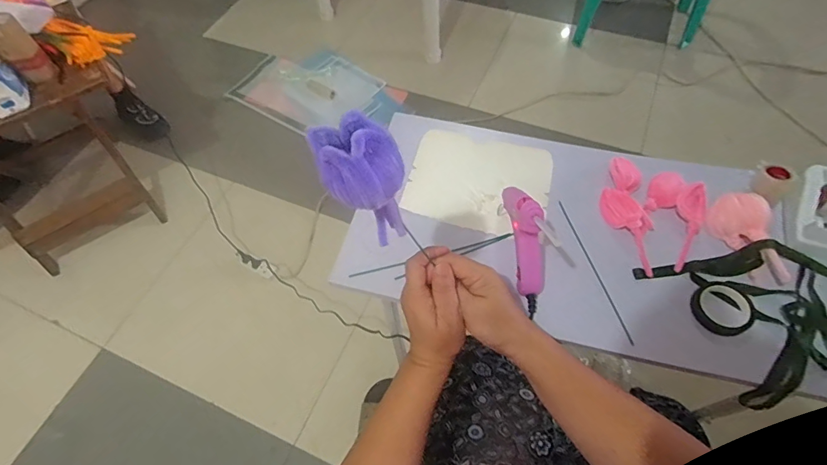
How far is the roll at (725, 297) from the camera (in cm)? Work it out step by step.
Endpoints: (690, 309), (755, 309)
Real size ~ 6.9 cm
Size in pixels = 755 - 690 = 65 px
Focal length ~ 440 px
Depth = focal length * real size / size in pixels = 440 * 6.9 / 65 = 46.7 cm
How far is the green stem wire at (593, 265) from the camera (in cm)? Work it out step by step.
Endpoints: (558, 200), (634, 346)
Real size ~ 19.2 cm
Size in pixels = sqrt((634 - 558)**2 + (346 - 200)**2) = 165 px
Depth = focal length * real size / size in pixels = 440 * 19.2 / 165 = 51.2 cm
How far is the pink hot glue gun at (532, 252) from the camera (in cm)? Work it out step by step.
Endpoints: (511, 186), (533, 318)
Real size ~ 14.3 cm
Size in pixels = sqrt((533 - 511)**2 + (318 - 186)**2) = 134 px
Depth = focal length * real size / size in pixels = 440 * 14.3 / 134 = 47.0 cm
